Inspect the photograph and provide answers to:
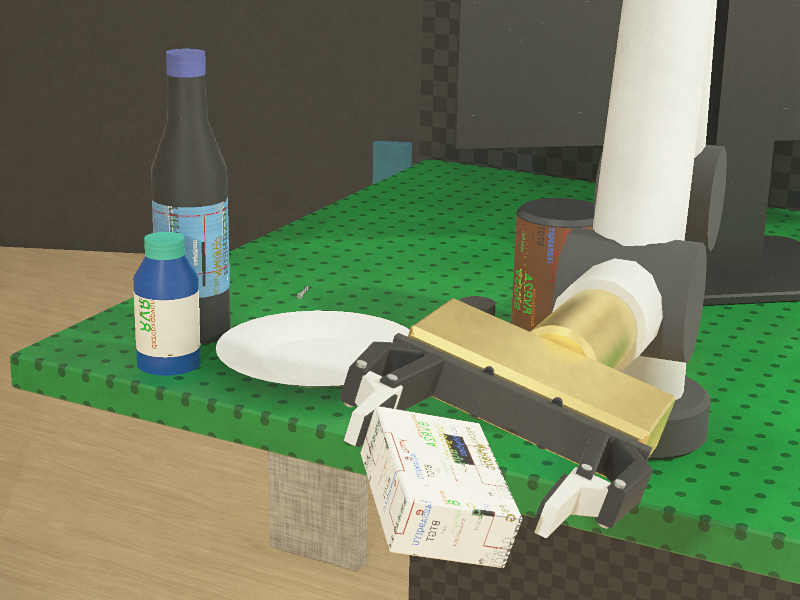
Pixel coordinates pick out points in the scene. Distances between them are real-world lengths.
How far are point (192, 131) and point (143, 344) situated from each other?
0.555ft

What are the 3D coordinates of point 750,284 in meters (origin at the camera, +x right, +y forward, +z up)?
(0.316, 1.313, 0.014)

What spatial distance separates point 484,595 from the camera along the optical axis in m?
1.93

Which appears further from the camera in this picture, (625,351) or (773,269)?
(773,269)

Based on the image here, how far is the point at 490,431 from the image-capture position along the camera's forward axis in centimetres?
102.7

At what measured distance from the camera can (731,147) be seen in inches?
51.07

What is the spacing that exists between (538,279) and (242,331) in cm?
24.0

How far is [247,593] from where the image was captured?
8.415 ft

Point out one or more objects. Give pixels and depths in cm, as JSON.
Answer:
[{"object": "plate", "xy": [303, 346], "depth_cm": 116.4}, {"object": "box", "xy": [439, 488], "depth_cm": 54.3}]

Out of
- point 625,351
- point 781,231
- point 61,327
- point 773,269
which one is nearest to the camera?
point 625,351

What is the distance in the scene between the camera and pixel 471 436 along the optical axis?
59.0 centimetres

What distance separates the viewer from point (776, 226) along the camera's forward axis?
1.53 meters

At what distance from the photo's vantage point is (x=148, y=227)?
4.36 meters

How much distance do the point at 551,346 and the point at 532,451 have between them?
1.030 feet

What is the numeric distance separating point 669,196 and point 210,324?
46.7cm

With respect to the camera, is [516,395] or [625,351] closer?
[516,395]

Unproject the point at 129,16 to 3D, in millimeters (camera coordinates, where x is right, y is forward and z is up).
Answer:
(-772, 4156, 809)

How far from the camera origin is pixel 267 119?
421.5 cm
